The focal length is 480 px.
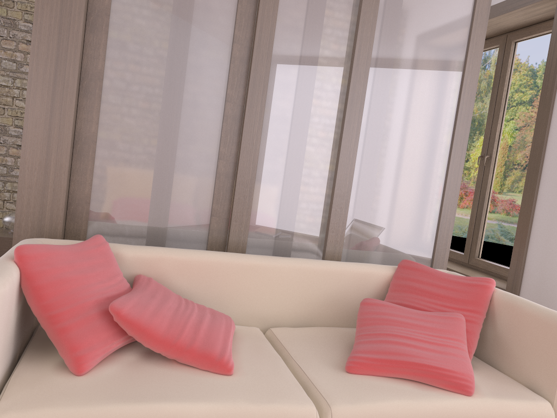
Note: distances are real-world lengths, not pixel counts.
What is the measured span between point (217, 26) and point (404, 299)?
65.0 inches

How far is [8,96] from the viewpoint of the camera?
15.1 feet

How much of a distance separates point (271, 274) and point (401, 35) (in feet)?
4.88

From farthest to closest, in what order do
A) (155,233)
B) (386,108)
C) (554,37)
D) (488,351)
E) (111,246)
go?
(554,37)
(386,108)
(155,233)
(488,351)
(111,246)

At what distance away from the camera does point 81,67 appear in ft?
7.47

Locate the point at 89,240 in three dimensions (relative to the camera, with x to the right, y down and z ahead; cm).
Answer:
(-77, 13, 196)

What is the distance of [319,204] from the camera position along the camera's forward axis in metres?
2.68

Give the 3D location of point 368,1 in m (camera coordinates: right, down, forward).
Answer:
(0.48, -1.10, 2.56)

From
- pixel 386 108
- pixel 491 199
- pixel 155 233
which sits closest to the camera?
pixel 155 233

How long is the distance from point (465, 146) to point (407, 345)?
4.63ft

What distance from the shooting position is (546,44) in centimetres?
414

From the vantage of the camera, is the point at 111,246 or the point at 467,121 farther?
the point at 467,121

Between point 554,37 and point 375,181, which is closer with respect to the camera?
point 375,181

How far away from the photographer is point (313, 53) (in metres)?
2.57

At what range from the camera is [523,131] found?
14.0ft

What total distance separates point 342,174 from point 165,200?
95 centimetres

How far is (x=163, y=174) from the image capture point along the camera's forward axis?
2457 millimetres

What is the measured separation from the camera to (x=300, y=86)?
2566mm

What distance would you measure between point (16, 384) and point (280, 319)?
3.94 feet

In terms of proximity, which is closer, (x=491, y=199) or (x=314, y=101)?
(x=314, y=101)

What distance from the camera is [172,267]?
2173 mm

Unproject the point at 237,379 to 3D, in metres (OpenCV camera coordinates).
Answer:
(-0.14, 0.59, 1.68)

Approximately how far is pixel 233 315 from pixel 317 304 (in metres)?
0.43
